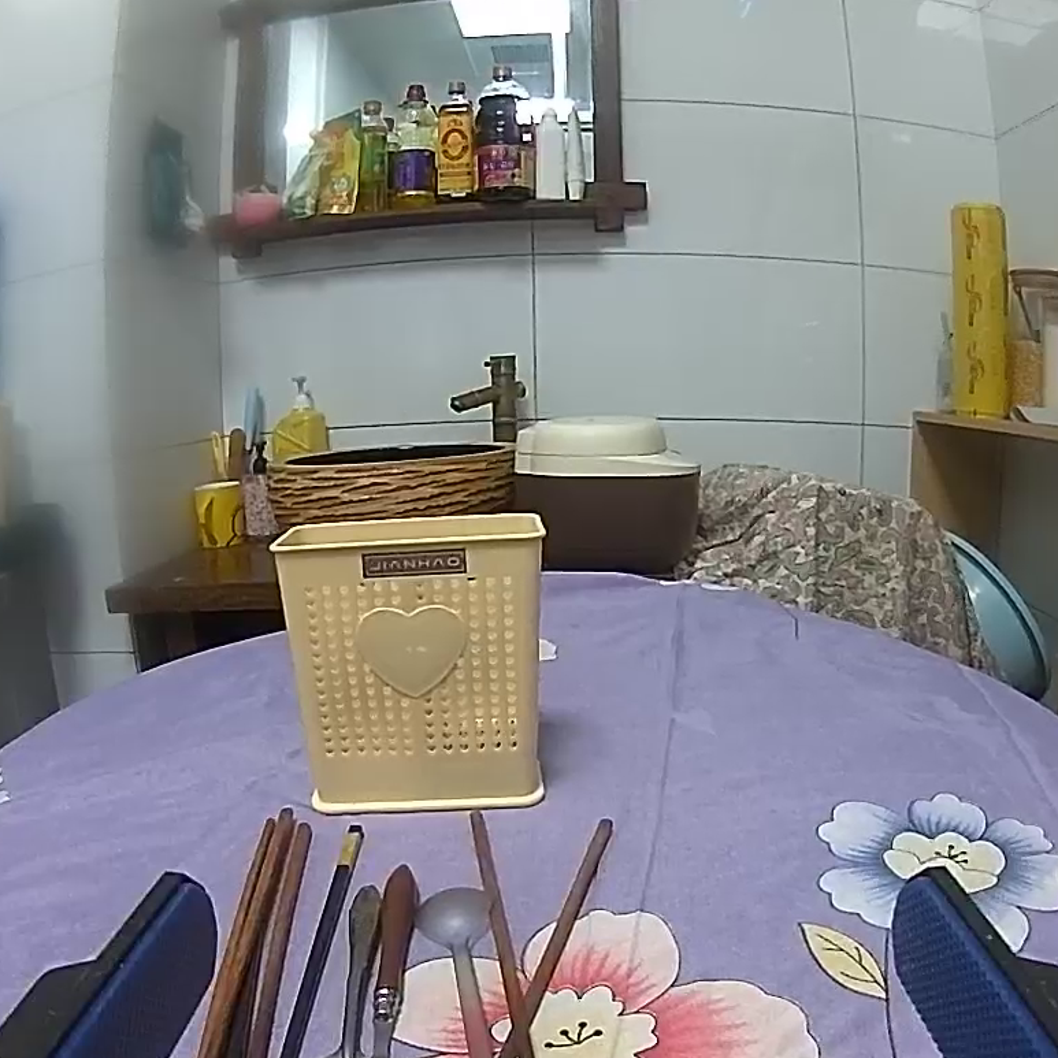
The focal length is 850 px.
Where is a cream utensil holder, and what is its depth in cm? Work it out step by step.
Position in the image: (411, 668)
Edges: (295, 671), (537, 658)
Size in the image = √((537 - 295)² + (671 - 658)²) = 242 px
Actual size ≈ 13.0 cm
Distance = focal length × actual size / size in the image = 850 × 13.0 / 242 = 45.7 cm
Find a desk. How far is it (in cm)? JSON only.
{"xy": [962, 713], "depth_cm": 55.3}
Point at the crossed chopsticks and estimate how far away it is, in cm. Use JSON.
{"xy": [518, 1014], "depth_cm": 30.4}
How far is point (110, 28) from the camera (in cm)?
89.3
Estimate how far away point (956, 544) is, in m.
1.202
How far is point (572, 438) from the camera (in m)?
0.987
